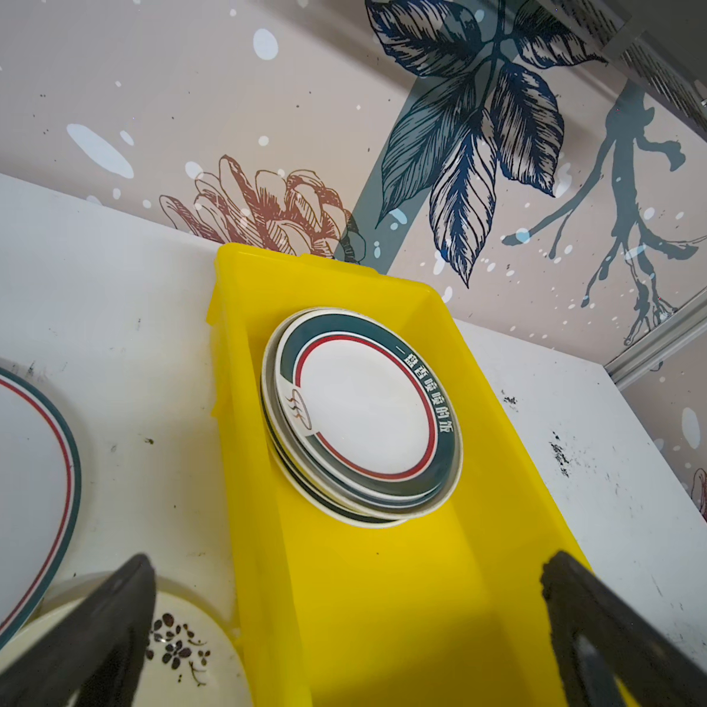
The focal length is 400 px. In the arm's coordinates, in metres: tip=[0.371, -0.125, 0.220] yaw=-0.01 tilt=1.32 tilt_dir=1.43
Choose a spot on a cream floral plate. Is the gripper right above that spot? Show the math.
Cream floral plate: at (182, 643)
Spot straight below the gripper: below the picture
Offset right in the picture ≈ -0.005 m
Offset up in the picture ≈ 0.027 m
Picture right, in the arm's axes = (cos(yaw), sin(yaw)) = (cos(-0.01), sin(-0.01)) = (1.000, -0.010)
Picture up, in the arm's axes = (-sin(yaw), cos(yaw)) = (0.010, 1.000)
Move = offset right × picture right + offset up × picture up = -0.005 × (1.000, -0.010) + 0.027 × (0.010, 1.000) = (-0.005, 0.027) m
Goal = tip + move = (0.371, -0.125) + (-0.005, 0.027) = (0.366, -0.098) m
Length of the move = √((-0.005)² + 0.027²) = 0.027 m
Lined up (within 0.02 m)? 0.027 ≥ 0.02, so no
